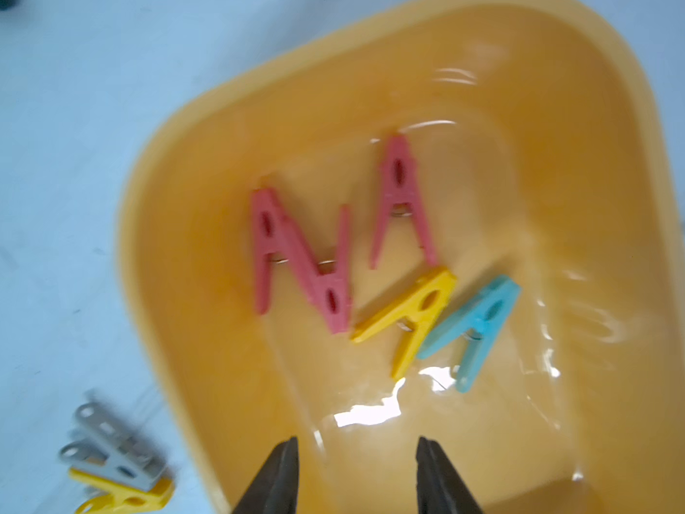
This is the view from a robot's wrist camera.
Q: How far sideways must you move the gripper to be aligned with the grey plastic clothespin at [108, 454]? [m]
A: Left by 0.140 m
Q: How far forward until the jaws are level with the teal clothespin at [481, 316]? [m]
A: 0.065 m
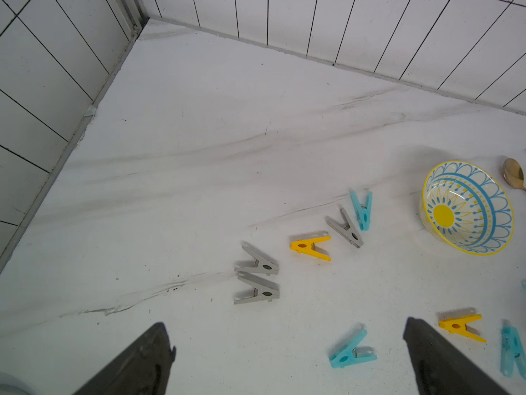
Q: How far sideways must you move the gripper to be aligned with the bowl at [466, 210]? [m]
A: Right by 0.273 m
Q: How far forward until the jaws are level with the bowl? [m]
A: 0.243 m
